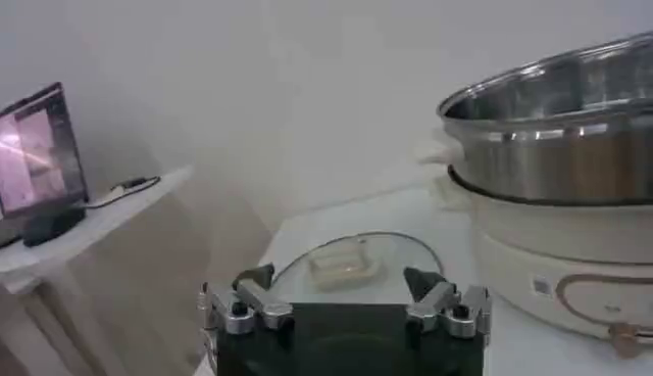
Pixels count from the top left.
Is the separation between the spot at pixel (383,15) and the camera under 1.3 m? yes
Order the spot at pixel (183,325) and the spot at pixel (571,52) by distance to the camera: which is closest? the spot at pixel (571,52)
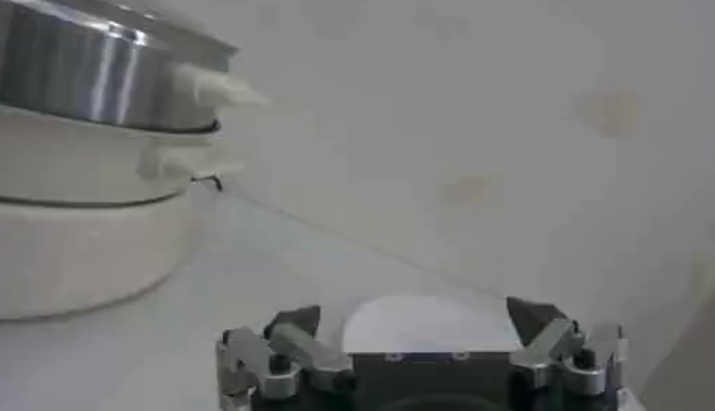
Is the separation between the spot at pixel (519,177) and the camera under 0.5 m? no
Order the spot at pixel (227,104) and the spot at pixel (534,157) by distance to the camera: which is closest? the spot at pixel (227,104)
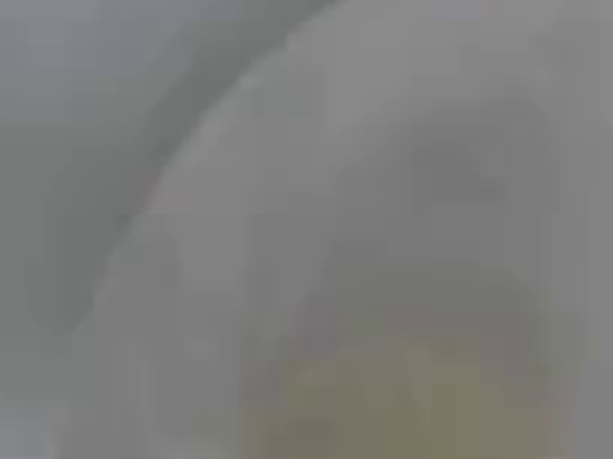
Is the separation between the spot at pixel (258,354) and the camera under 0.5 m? yes
